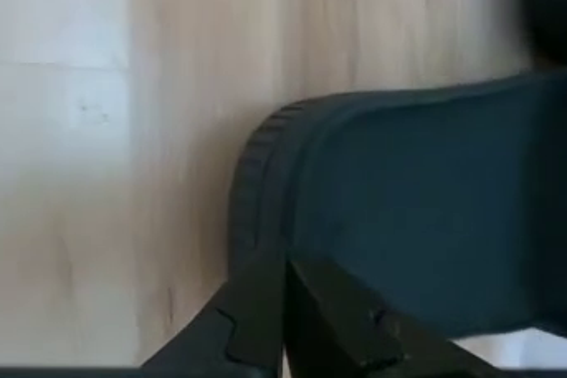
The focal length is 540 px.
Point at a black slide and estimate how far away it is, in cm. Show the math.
Location: (495, 195)
Opposite edges: (469, 86), (469, 334)
Apparent span = 334 - 86 = 248 px
True span ≈ 8.5 cm
Distance = focal length * true span / apparent span = 540 * 8.5 / 248 = 18.5 cm
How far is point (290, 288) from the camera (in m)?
0.086
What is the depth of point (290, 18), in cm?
16.4
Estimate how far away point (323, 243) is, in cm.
15.1
